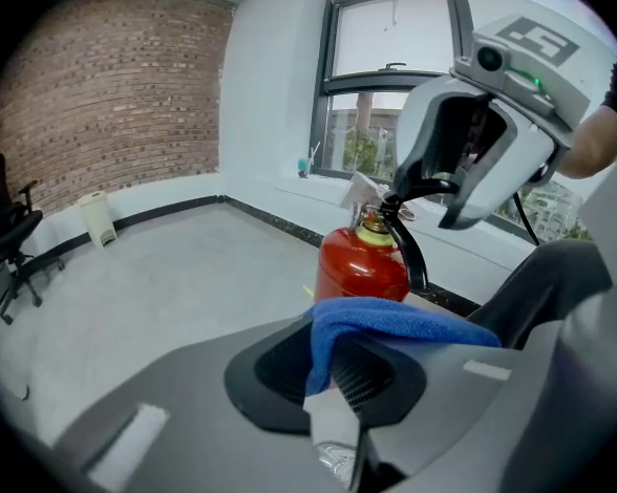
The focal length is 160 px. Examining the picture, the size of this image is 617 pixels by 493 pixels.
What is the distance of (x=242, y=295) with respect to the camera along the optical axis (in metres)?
0.606

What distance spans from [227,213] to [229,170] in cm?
45.6

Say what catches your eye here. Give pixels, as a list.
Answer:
- window (391, 38)
- cloth (402, 327)
- fire extinguisher (361, 271)

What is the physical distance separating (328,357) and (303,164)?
0.938 meters

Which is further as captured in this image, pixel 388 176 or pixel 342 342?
pixel 388 176

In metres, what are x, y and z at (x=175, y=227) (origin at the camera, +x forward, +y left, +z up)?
(1.076, 1.077, 0.147)

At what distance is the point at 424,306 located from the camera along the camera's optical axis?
0.582 meters

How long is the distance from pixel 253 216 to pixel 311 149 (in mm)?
734

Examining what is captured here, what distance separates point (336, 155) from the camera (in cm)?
105.0

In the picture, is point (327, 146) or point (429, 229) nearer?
point (429, 229)

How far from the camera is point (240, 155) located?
1199 millimetres

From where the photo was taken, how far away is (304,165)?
0.853 m

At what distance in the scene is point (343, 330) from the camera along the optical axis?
7.8 cm

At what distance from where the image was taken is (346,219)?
771 millimetres

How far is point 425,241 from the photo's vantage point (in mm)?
561

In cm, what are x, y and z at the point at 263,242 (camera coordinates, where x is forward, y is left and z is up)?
(97.5, 27.9, 2.2)

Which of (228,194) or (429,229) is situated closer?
(429,229)

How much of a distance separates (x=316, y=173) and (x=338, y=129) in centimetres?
36.4
